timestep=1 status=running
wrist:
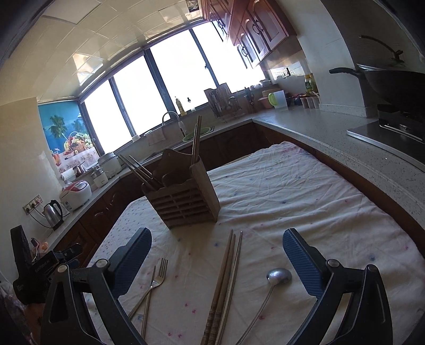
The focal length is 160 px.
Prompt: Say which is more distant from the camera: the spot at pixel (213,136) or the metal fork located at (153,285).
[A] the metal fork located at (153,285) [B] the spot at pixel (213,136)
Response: B

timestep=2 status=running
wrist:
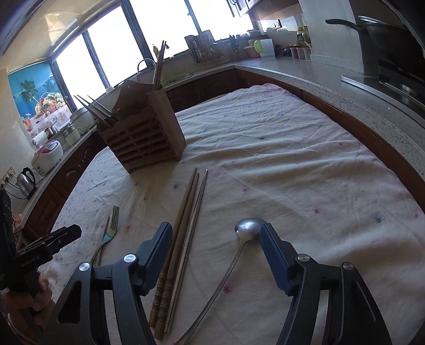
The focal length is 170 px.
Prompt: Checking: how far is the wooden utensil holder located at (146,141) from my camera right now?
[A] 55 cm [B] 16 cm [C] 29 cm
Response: C

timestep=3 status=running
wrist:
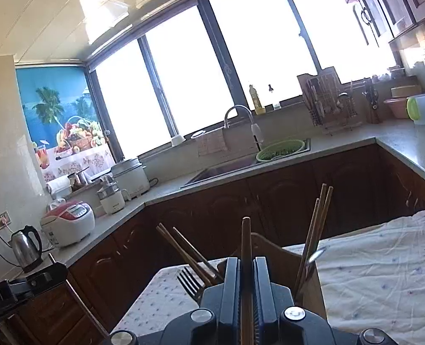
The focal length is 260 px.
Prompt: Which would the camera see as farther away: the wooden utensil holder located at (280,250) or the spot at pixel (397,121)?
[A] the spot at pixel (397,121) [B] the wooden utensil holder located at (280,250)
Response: A

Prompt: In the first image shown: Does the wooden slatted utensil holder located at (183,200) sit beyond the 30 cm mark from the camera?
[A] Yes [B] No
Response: A

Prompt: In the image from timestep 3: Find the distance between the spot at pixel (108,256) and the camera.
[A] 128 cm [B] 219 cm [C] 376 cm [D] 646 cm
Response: A

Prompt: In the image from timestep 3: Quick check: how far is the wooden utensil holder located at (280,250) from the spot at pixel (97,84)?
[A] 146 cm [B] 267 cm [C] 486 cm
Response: B

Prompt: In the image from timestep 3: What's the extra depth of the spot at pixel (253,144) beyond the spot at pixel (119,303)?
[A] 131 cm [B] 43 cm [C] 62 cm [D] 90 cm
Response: C

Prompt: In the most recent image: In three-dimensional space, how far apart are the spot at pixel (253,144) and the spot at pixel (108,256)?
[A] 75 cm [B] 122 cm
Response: B

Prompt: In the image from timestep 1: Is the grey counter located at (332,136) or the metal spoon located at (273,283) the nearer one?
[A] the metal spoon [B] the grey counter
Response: A

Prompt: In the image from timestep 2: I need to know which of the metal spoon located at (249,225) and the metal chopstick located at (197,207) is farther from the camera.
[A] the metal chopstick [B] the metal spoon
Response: A

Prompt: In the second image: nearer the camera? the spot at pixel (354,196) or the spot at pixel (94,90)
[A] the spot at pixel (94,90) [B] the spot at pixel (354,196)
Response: B

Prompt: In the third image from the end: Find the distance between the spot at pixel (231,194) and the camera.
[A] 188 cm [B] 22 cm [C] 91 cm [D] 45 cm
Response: D

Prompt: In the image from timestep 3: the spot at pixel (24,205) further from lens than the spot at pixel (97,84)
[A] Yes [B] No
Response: B

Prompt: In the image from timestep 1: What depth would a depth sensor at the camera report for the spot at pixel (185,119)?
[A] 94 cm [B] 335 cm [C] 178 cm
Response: C

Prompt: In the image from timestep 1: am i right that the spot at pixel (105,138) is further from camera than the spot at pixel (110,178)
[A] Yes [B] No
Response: A

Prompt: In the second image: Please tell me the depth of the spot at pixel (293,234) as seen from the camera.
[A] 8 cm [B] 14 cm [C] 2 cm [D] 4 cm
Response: B

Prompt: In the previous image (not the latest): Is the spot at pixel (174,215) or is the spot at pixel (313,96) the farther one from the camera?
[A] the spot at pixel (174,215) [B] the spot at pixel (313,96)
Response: B

